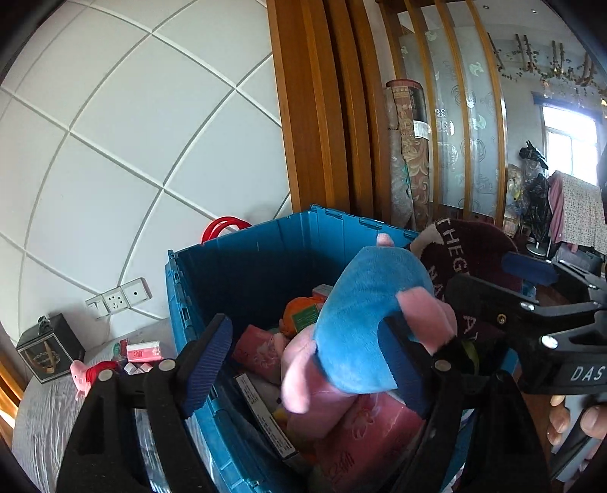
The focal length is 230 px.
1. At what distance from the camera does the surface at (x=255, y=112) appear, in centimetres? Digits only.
69.1
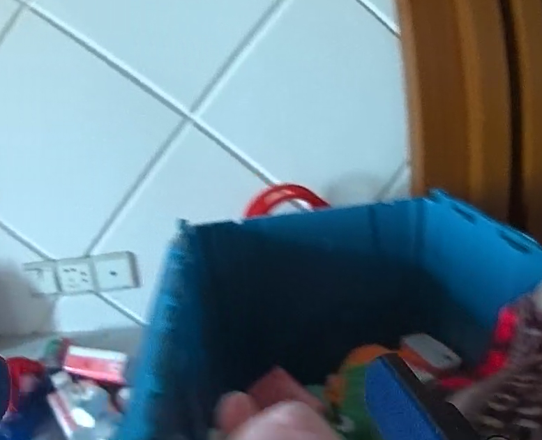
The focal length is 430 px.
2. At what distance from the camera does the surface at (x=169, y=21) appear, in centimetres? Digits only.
73.9
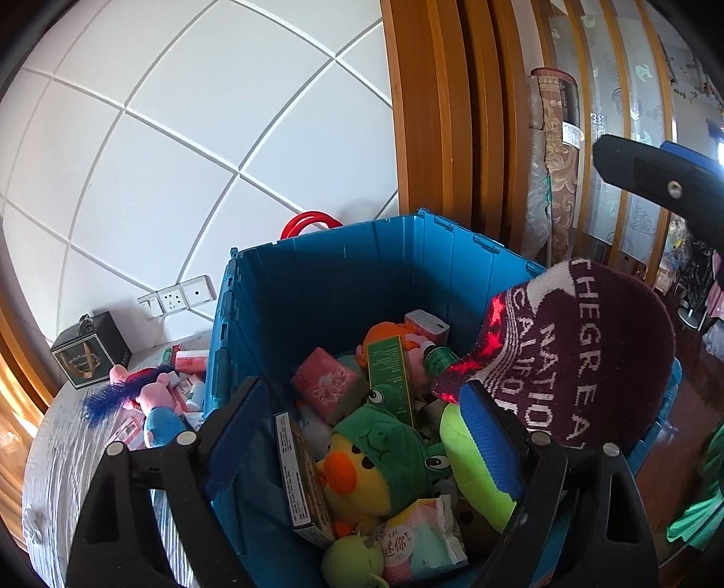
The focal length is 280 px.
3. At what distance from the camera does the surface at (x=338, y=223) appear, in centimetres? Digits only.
64.5
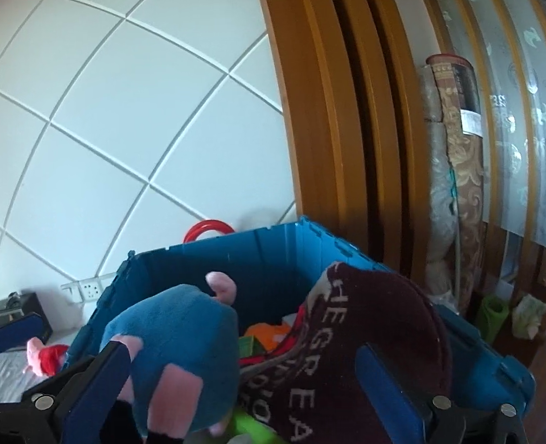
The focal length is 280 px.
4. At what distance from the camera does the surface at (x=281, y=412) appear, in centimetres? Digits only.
12.2
